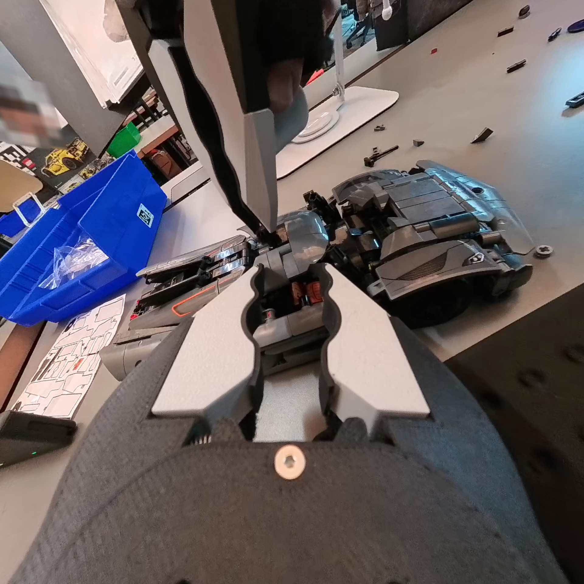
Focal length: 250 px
The surface at (x=509, y=438) sits 0.102 metres from the camera.
In the depth comparison of the table @ (x=521, y=133) and the surface at (x=193, y=217), the closer one is the table @ (x=521, y=133).
Comparing how far the surface at (x=164, y=31) and the surface at (x=116, y=240) are from the camera, the nearer is the surface at (x=164, y=31).
